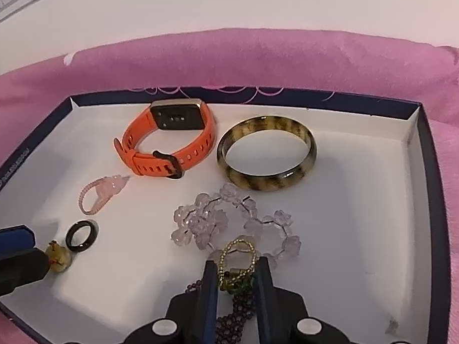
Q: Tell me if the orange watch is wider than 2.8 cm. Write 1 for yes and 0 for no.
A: 1
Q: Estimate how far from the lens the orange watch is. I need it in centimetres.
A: 21.5
